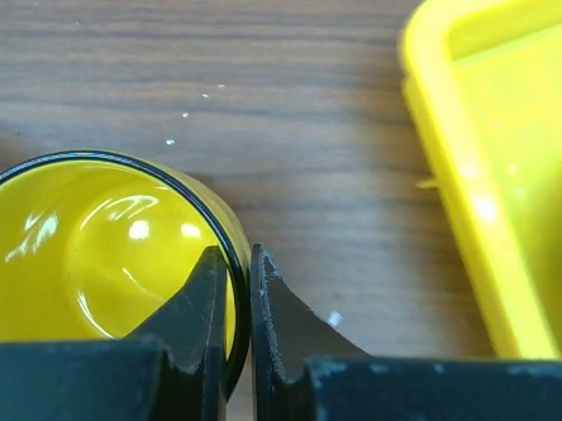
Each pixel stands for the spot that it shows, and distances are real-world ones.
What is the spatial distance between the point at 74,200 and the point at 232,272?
0.07 meters

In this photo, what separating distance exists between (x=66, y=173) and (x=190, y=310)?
0.222 ft

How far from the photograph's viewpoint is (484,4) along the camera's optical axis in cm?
16.9

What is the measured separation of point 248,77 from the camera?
228 mm

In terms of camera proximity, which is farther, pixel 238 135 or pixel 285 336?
pixel 238 135

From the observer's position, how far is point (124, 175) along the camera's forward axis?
15.5 centimetres

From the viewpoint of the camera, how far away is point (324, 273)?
230 millimetres

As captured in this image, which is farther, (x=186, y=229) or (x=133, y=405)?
(x=186, y=229)

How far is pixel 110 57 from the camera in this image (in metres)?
0.23

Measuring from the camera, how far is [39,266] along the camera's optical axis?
0.510 ft

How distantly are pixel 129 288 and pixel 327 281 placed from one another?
0.10 meters

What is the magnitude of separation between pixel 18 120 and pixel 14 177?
0.383ft

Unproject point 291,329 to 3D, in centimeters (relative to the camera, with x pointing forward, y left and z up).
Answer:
(8.5, -0.2, -2.0)

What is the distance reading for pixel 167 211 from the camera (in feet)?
0.56

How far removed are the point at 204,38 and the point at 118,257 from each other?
0.11 meters

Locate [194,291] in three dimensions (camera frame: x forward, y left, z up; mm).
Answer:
(105, 18, -17)

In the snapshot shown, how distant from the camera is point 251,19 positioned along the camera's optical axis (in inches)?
8.96

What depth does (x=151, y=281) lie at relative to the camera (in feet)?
0.56

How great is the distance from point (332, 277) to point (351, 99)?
0.269 ft

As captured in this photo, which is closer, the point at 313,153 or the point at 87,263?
the point at 87,263

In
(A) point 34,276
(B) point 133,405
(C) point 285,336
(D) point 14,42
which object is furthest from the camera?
(D) point 14,42

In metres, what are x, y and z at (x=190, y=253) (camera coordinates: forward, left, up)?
(0.172, 0.032, -0.015)

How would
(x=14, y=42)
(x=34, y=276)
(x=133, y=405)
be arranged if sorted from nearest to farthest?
(x=133, y=405) < (x=34, y=276) < (x=14, y=42)
